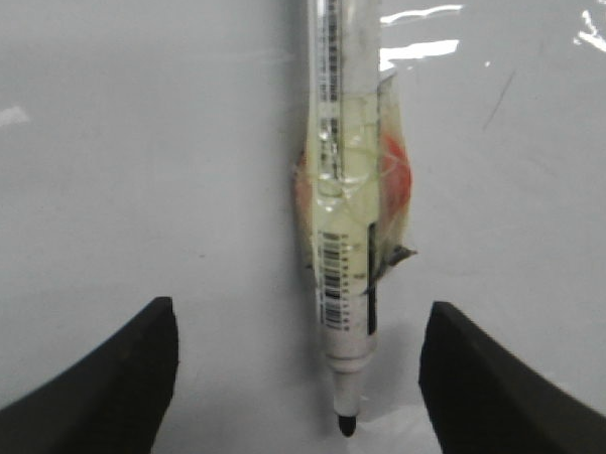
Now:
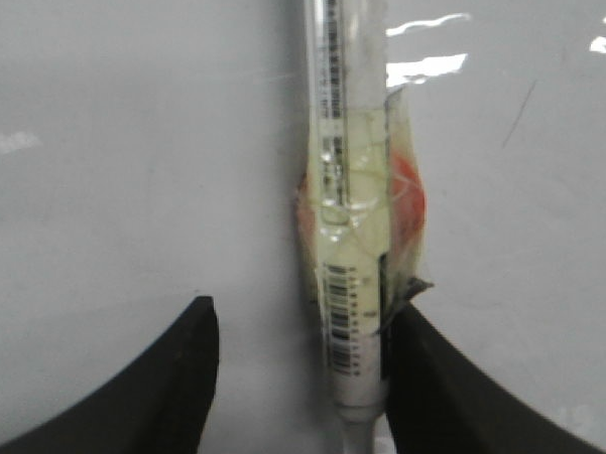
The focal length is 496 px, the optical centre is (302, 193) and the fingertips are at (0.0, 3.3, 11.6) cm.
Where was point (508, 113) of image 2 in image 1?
[489, 99]
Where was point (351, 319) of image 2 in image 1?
[342, 280]
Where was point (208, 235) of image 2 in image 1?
[211, 206]
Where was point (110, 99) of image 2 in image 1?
[118, 77]
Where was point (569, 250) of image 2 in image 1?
[541, 225]
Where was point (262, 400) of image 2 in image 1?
[260, 356]
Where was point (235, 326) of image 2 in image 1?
[235, 290]
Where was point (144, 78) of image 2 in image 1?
[152, 57]
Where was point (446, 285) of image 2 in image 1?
[428, 253]
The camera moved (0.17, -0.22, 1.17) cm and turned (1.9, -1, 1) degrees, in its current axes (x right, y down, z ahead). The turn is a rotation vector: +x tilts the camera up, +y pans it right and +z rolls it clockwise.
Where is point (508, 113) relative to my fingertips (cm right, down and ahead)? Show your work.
Match in image 1: (489, 99)
Lens distortion: small
Without the rotation = (489, 99) rotated by (-1.9, 1, -1) degrees = (496, 112)
Parallax in x = 496 - 508 = -12 px
Pixels from centre = 496 - 302 = 194 px
Depth = (focal length · move right - pixels from centre · move ahead) / parallax = (496 · 0.17 - 194 · 1.17) / (-12) = (84.32 - 226.98) / (-12) = -142.66 / (-12) = 11.9 cm
Right of the camera = (x - centre x) · depth / focal length = (508 - 302) · 11.9 / 496 = 4.9 cm
Down from the camera = (y - centre y) · depth / focal length = (113 - 193) · 11.9 / 496 = -1.9 cm
Offset = (right, down, depth) - fingertips = (4.9, -1.9, 11.9) - (0.0, 3.3, 11.6) = (4.9, -5.2, 0.3) cm
Between the fingers? no
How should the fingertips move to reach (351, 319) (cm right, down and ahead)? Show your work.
Match in image 1: (342, 280)
Lens distortion: small
Without the rotation = (342, 280) rotated by (-1.9, 1, -1) degrees = (353, 296)
Parallax in y = 296 - 319 = -23 px
Pixels from centre = 296 - 193 = 103 px
Depth = (focal length · move down - pixels from centre · move ahead) / parallax = (496 · (-0.22) - 103 · 1.17) / (-23) = (-109.12 - 120.51) / (-23) = -229.63 / (-23) = 10.0 cm
Right of the camera = (x - centre x) · depth / focal length = (351 - 302) · 10.0 / 496 = 1.0 cm
Down from the camera = (y - centre y) · depth / focal length = (319 - 193) · 10.0 / 496 = 2.5 cm
Offset = (right, down, depth) - fingertips = (1.0, 2.5, 10.0) - (0.0, 3.3, 11.6) = (1.0, -0.8, -1.6) cm
Between the fingers? maybe
